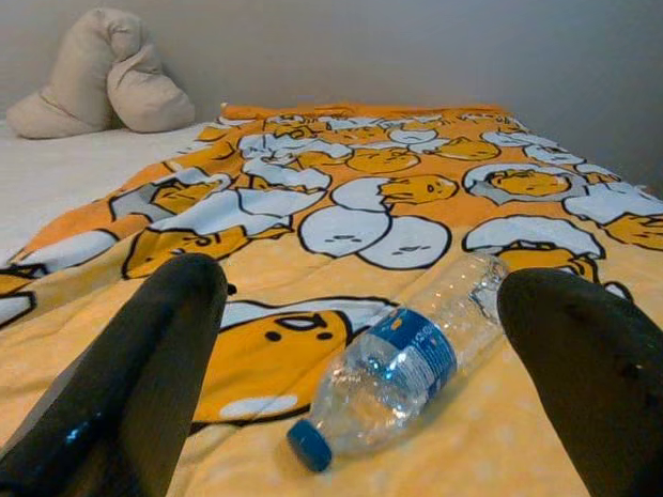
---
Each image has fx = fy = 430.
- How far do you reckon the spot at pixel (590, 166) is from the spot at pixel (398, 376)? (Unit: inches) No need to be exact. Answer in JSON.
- {"value_in": 26}
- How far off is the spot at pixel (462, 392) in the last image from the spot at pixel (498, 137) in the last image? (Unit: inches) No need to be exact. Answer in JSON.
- {"value_in": 30}
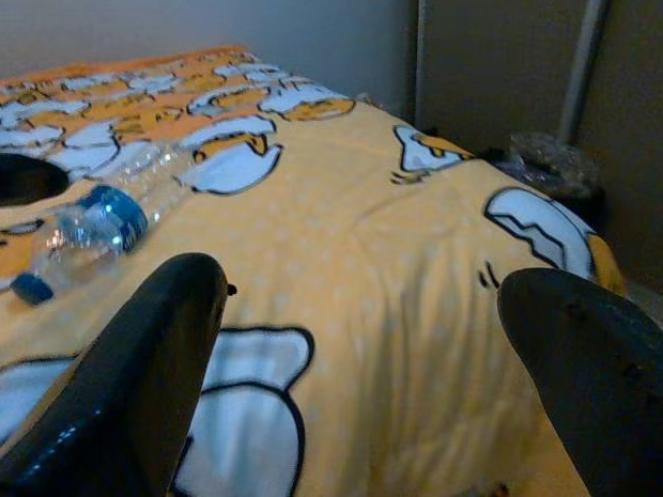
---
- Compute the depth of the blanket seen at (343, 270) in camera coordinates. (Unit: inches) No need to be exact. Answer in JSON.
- {"value_in": 14}
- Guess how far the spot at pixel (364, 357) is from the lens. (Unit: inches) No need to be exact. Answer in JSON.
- {"value_in": 12}
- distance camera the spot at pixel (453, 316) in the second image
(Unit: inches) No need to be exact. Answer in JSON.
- {"value_in": 13}
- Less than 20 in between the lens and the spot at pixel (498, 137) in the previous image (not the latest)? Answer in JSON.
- {"value": false}
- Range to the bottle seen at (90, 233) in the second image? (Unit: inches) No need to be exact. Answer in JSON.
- {"value_in": 14}
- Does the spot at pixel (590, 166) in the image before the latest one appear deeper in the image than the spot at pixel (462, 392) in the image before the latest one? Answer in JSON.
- {"value": true}
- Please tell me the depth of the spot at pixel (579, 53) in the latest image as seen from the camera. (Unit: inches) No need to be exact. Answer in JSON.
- {"value_in": 39}
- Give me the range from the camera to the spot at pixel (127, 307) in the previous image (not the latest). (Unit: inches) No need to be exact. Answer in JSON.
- {"value_in": 3}
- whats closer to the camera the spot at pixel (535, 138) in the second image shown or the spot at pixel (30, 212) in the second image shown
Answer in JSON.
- {"value": "spot at pixel (30, 212) in the second image shown"}
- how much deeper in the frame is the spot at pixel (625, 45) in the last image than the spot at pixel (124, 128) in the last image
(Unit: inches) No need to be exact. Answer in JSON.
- {"value_in": 8}
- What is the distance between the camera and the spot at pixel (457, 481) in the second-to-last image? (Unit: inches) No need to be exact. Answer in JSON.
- {"value_in": 9}
